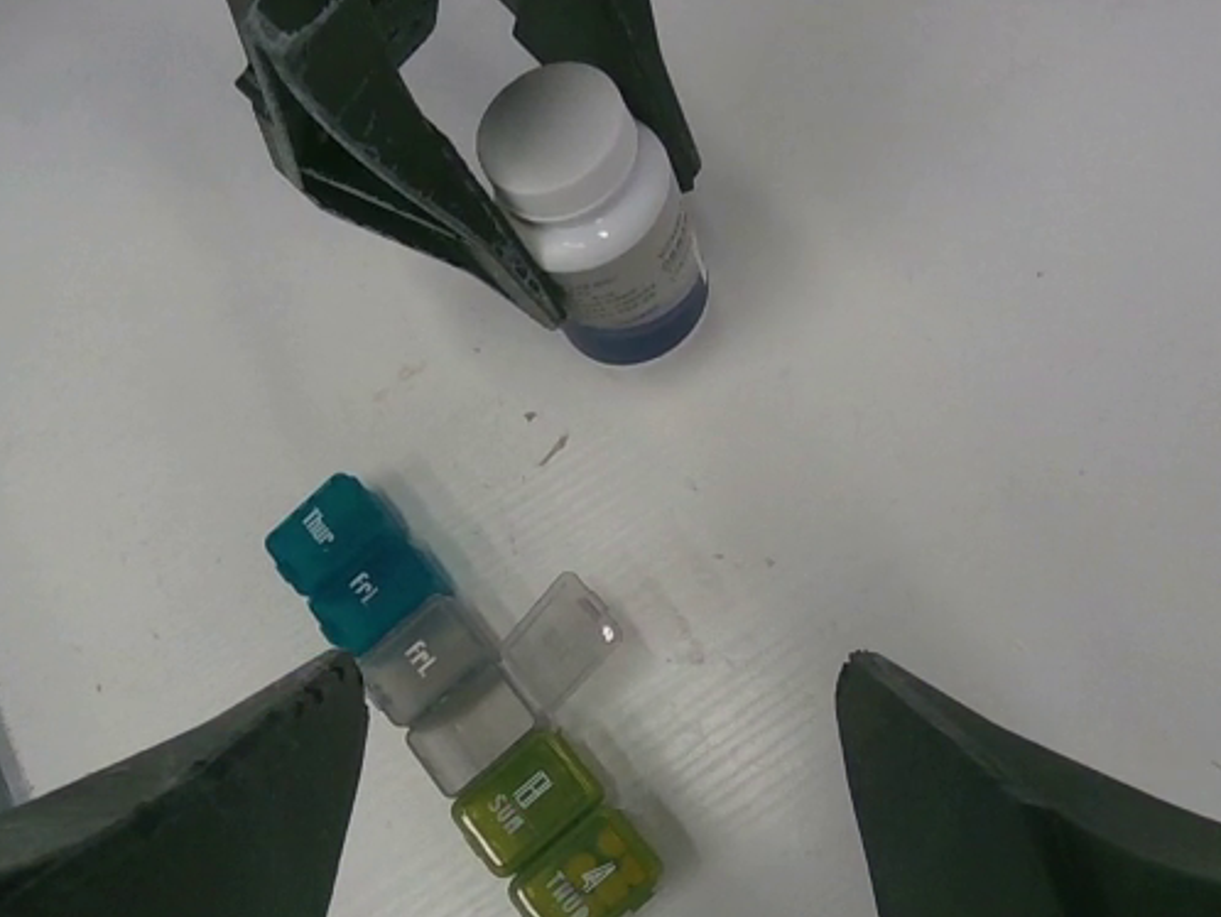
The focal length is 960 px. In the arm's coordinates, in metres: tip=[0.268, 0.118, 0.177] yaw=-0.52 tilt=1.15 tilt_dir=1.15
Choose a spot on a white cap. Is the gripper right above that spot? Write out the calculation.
White cap: pixel (555, 136)
Where the gripper would land: (714, 745)
Error right in the image ≈ -0.025 m
Error up in the image ≈ 0.144 m
Image right, in the arm's axes = (cos(yaw), sin(yaw)) = (cos(-0.52), sin(-0.52)) = (0.868, -0.497)
Image up, in the arm's axes = (-sin(yaw), cos(yaw)) = (0.497, 0.868)
Move = error right × image right + error up × image up = -0.025 × (0.868, -0.497) + 0.144 × (0.497, 0.868) = (0.050, 0.137) m
New position = tip + move = (0.268, 0.118) + (0.050, 0.137) = (0.318, 0.255) m
Length of the move = √(0.050² + 0.137²) = 0.146 m
Lined up (within 0.02 m)? 0.146 ≥ 0.02, so no
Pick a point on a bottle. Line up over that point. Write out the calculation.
Bottle: pixel (584, 180)
Where the gripper would land: (714, 745)
Error right in the image ≈ -0.017 m
Error up in the image ≈ 0.131 m
Image right, in the arm's axes = (cos(yaw), sin(yaw)) = (cos(-0.52), sin(-0.52)) = (0.868, -0.497)
Image up, in the arm's axes = (-sin(yaw), cos(yaw)) = (0.497, 0.868)
Move = error right × image right + error up × image up = -0.017 × (0.868, -0.497) + 0.131 × (0.497, 0.868) = (0.050, 0.122) m
New position = tip + move = (0.268, 0.118) + (0.050, 0.122) = (0.318, 0.240) m
Length of the move = √(0.050² + 0.122²) = 0.132 m
Lined up already (within 0.02 m)? 0.132 ≥ 0.02, so no
